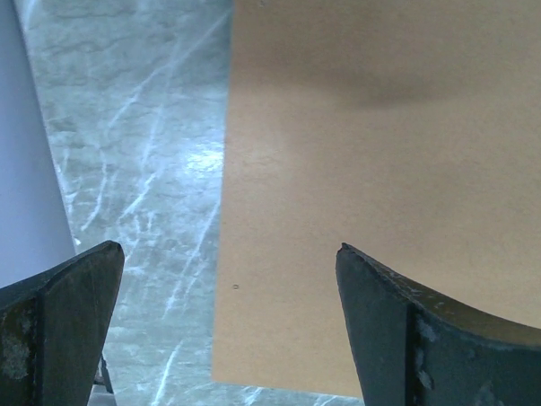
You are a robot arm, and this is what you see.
Input: What's the distance to the surface at <483, 78> from the camera position?
(a) 20.2cm (b) 37.4cm (c) 10.9cm
Output: (a) 20.2cm
Input: Is the surface at <92, 103> less than 10cm from the camera?
(a) No (b) Yes
Output: (a) No
Input: Tell me whether the surface at <483, 325> is closer to the camera than the surface at <330, 170>.
(a) No (b) Yes
Output: (b) Yes
Input: Say which is more distant from the camera: the surface at <356, 161> or the surface at <394, 29>.
(a) the surface at <356, 161> (b) the surface at <394, 29>
Output: (a) the surface at <356, 161>
Input: depth of the surface at <178, 182>
(a) 23.2cm (b) 15.5cm
Output: (a) 23.2cm
Input: what's the real distance the surface at <178, 182> to the surface at <483, 325>
(a) 18.8cm (b) 28.3cm
Output: (a) 18.8cm
Input: What's the straight distance from the surface at <356, 161> over to the surface at <330, 170> (cm)?
Output: 1.5cm.
Input: What's the 3D distance the surface at <394, 29> to the surface at <483, 78>?
(a) 5.3cm (b) 3.2cm
Output: (a) 5.3cm
